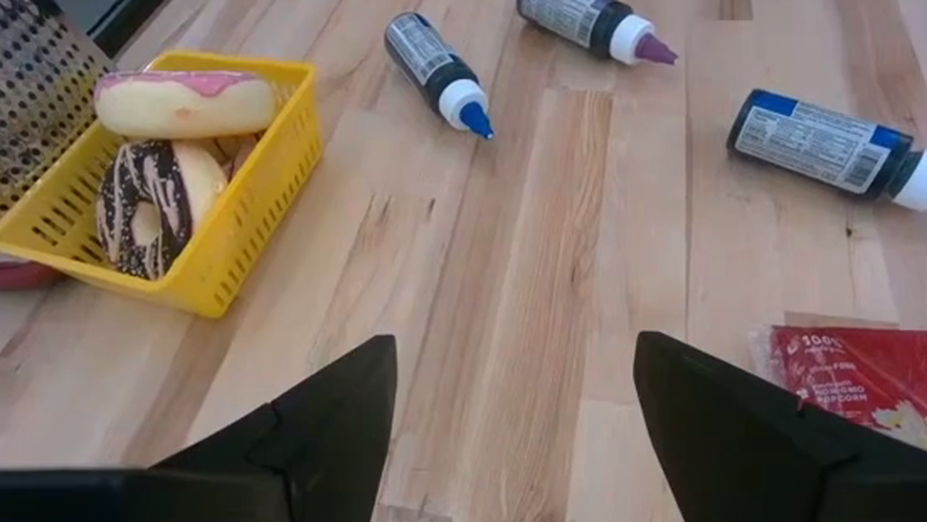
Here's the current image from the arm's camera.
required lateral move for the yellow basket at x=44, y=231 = left
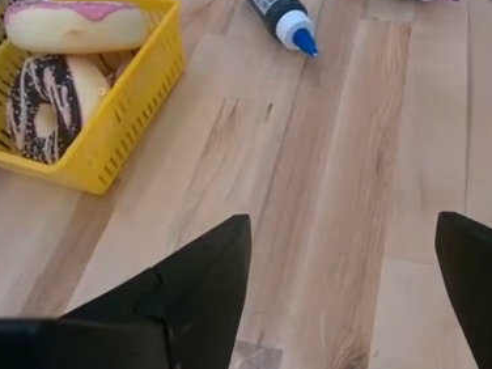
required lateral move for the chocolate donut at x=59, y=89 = left
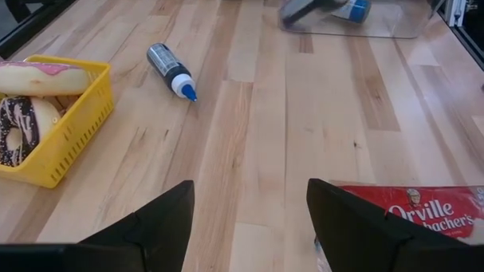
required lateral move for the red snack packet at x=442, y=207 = right
